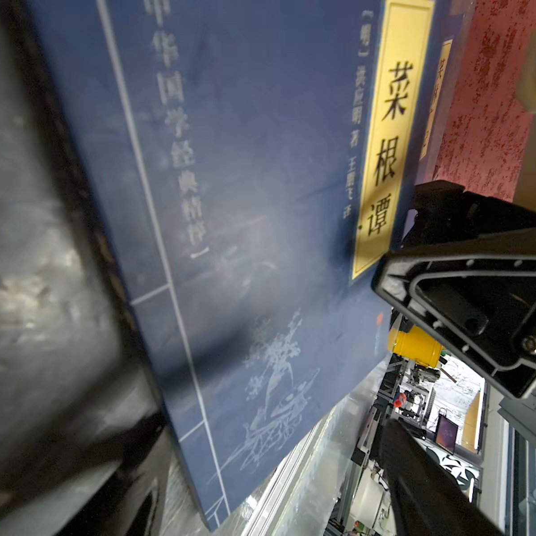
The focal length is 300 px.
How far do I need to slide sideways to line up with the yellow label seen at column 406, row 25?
right by 4.3 centimetres
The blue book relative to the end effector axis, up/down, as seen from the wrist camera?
up by 8.5 centimetres
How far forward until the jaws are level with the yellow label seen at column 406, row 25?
5.6 centimetres
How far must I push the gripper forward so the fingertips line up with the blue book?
1.2 centimetres
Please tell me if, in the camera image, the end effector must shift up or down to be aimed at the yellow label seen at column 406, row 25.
up
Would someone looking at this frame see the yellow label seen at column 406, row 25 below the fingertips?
no
